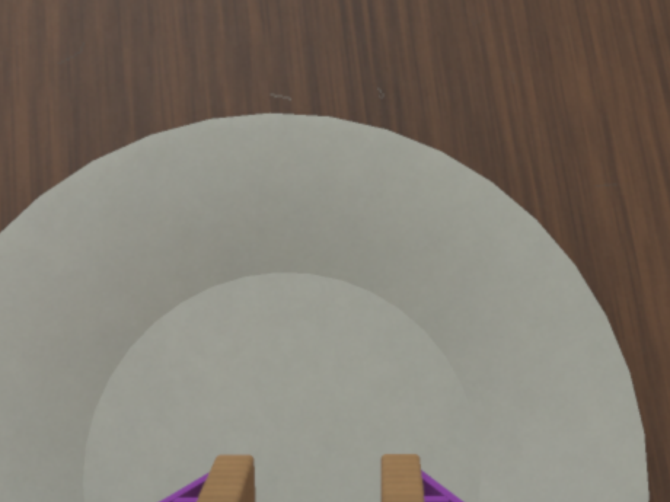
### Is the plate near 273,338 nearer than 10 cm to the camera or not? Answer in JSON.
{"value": false}

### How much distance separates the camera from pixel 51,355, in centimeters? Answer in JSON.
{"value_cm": 17.3}

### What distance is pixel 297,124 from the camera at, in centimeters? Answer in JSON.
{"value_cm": 18.5}

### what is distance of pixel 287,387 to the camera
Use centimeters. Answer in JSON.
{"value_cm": 18.2}

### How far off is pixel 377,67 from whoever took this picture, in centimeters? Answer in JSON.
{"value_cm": 20.8}

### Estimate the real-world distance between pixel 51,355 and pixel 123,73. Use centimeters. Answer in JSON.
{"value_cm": 6.7}

